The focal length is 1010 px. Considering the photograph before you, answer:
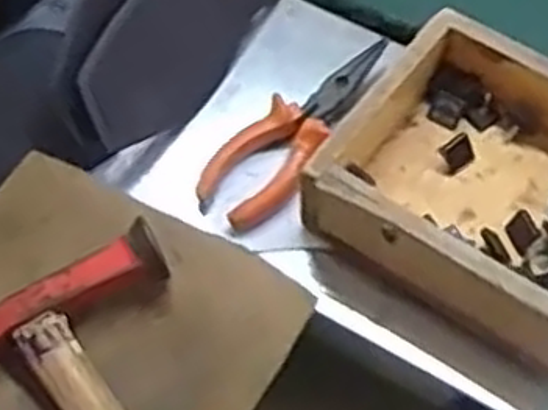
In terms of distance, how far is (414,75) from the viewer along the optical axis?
1.941ft

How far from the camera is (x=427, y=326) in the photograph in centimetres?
57.7

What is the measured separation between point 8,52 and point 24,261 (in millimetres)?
139

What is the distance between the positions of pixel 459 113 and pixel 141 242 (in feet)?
0.703

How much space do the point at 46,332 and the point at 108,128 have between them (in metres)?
0.145

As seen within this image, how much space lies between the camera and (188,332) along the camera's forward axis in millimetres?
527

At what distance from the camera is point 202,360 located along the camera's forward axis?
51.7 centimetres

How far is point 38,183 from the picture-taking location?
56.7 centimetres

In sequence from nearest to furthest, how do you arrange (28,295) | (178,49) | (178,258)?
(28,295) → (178,258) → (178,49)

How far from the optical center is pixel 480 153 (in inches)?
23.61

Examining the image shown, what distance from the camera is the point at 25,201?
56.4 cm

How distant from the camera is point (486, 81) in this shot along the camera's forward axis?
60.6 cm

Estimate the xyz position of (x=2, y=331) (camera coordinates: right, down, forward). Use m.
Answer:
(-0.136, 0.063, 0.512)

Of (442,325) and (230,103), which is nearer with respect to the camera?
(442,325)

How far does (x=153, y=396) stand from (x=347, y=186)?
0.148m

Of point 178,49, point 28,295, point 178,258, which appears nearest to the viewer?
point 28,295

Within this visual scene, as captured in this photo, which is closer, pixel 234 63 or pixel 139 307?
pixel 139 307

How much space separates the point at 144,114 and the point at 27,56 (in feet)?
0.252

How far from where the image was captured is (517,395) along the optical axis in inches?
21.48

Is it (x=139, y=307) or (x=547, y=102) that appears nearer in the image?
(x=139, y=307)

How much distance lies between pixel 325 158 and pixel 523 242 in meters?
0.124

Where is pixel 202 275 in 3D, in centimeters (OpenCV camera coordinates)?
(-3.9, 3.8, 54.9)

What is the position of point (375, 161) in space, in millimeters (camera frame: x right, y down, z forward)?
(60, -26, 598)
